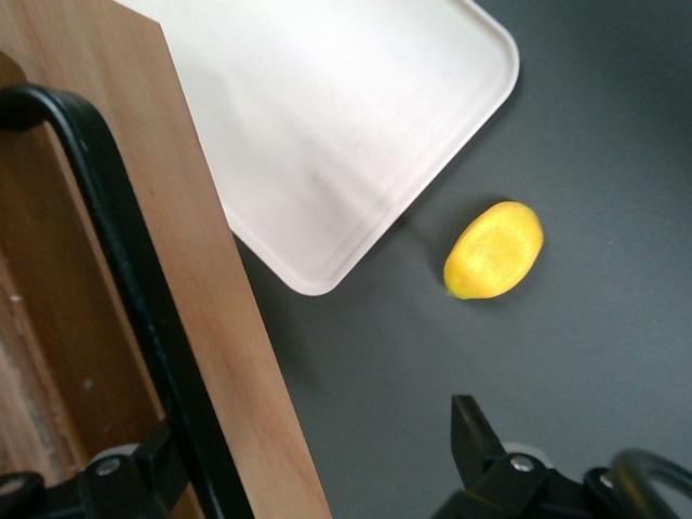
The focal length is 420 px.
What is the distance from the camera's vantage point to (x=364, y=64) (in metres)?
0.34

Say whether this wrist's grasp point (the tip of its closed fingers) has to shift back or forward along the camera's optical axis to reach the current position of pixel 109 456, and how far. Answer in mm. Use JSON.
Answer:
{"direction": "back", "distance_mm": 53}

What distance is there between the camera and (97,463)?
0.325 feet

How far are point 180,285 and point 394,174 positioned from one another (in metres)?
0.23

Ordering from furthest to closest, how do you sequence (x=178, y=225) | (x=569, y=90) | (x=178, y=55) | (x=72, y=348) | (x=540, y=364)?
(x=178, y=55)
(x=540, y=364)
(x=569, y=90)
(x=178, y=225)
(x=72, y=348)

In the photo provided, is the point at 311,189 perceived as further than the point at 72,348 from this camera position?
Yes

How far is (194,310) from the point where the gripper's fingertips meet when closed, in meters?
0.06

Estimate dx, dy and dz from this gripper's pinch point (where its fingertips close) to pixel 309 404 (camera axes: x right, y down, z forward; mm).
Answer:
(-32, 94, 268)

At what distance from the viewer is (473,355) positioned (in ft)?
1.20

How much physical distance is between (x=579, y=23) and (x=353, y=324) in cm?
29.6

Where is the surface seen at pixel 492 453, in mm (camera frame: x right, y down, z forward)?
(36, 49, 104)

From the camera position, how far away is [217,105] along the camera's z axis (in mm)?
380

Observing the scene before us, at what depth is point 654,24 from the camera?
0.923 ft

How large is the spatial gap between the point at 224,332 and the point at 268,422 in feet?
0.16

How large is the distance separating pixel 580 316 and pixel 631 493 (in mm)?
278

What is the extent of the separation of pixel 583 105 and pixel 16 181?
1.102ft

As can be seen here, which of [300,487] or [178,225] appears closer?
[178,225]

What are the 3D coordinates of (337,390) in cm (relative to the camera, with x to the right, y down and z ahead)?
(-1.3, 12.9, 41.0)

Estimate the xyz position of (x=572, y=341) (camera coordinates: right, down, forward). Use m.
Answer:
(0.181, 0.067, 0.338)

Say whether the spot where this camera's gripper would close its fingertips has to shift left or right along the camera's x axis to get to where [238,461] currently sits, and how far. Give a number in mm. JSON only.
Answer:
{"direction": "left", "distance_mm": 35}

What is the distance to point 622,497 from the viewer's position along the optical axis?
0.274 feet

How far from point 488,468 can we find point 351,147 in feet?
0.96

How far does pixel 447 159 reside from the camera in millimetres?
334

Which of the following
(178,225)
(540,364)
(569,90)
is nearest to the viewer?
(178,225)

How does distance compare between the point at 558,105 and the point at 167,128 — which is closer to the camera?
the point at 167,128

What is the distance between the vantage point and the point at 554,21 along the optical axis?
29.6 centimetres

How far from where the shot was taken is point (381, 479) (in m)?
0.42
